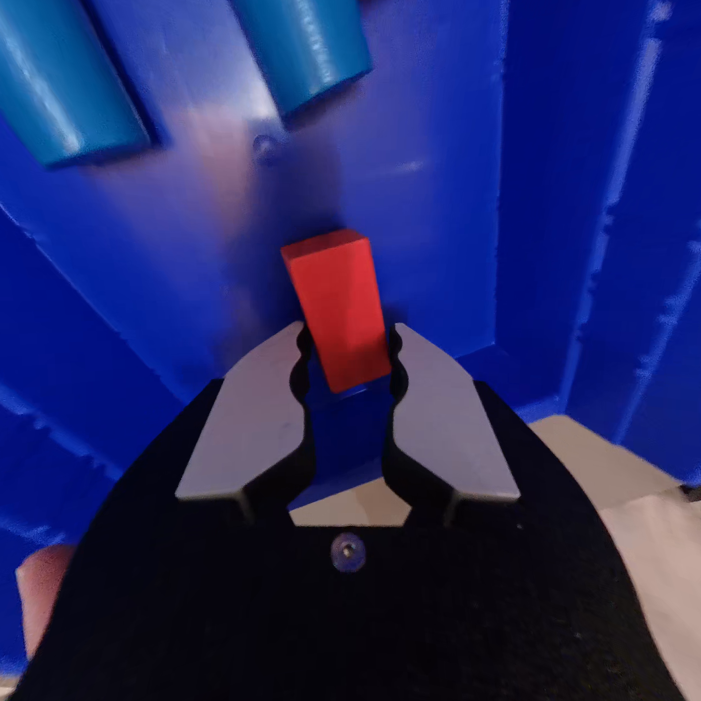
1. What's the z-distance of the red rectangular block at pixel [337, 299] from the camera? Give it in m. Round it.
I'd say 0.11 metres.
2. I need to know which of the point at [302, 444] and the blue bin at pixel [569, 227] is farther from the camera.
The blue bin at pixel [569, 227], it's more distant.
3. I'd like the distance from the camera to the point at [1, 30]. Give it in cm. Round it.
6 centimetres or so.
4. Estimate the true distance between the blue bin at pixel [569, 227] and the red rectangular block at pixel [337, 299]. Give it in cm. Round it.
About 9 centimetres apart.
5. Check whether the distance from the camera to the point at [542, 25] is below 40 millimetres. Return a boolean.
False
